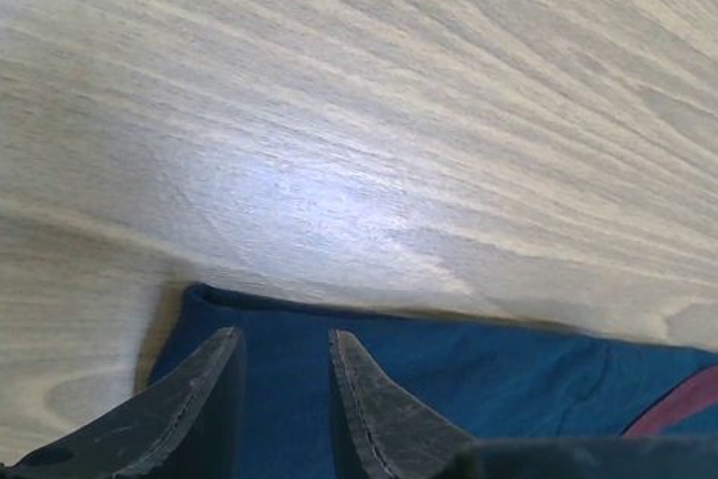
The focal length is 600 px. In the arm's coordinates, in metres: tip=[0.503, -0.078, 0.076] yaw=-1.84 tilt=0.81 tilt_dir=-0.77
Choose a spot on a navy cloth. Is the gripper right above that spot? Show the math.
Navy cloth: at (503, 381)
Going straight down, the gripper lands at: (214, 294)
Error right in the image: about 0.131 m
Error up in the image: about -0.054 m
Image right, in the arm's axes = (cos(yaw), sin(yaw)) = (cos(-1.84), sin(-1.84)) = (-0.266, -0.964)
Image up, in the arm's axes = (-sin(yaw), cos(yaw)) = (0.964, -0.266)
Move = error right * image right + error up * image up = 0.131 * (-0.266, -0.964) + (-0.054) * (0.964, -0.266) = (-0.087, -0.112) m
Goal = tip + move = (0.503, -0.078) + (-0.087, -0.112) = (0.416, -0.190) m
Length of the move = sqrt((-0.087)^2 + (-0.112)^2) = 0.142 m
Lined up (within 0.02 m)? 0.142 >= 0.02, so no
